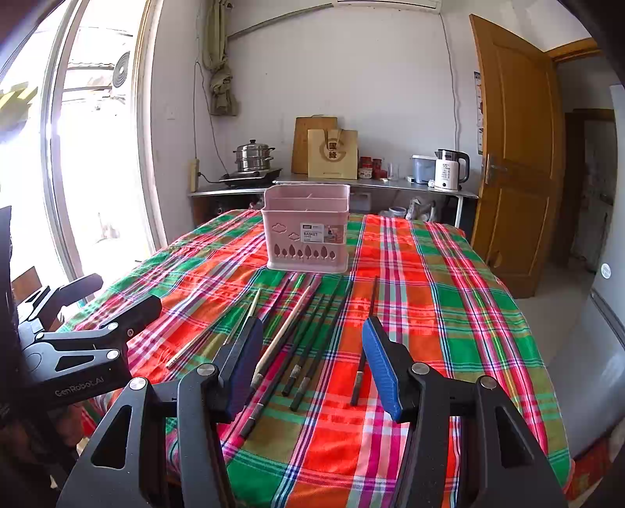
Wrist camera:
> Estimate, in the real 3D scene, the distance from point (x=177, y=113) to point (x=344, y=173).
120 cm
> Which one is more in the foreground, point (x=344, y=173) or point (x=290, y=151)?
point (x=344, y=173)
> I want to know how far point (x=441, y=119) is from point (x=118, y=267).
321 cm
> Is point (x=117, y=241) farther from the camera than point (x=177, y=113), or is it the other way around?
point (x=117, y=241)
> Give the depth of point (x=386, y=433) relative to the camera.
16 cm
